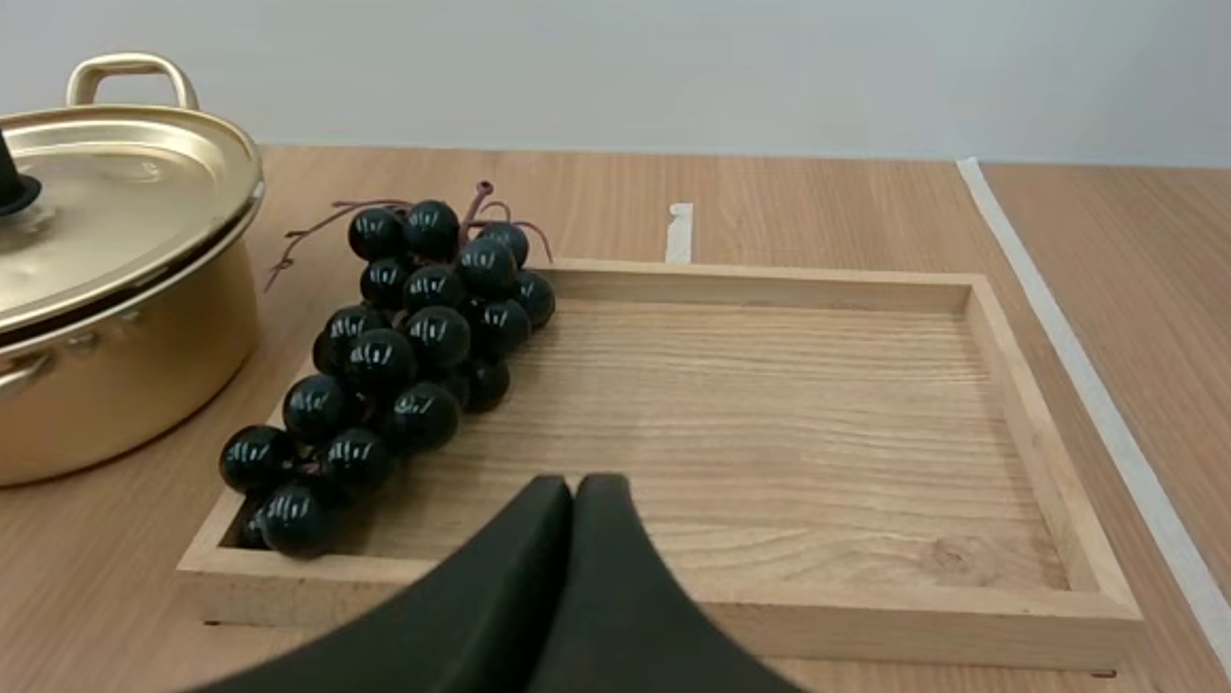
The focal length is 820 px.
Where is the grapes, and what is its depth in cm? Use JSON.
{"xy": [401, 357], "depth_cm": 23.9}
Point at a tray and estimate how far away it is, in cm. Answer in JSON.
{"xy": [835, 433], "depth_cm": 28.7}
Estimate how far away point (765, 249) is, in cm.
39.7
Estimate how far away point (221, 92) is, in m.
0.47
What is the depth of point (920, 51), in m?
0.43
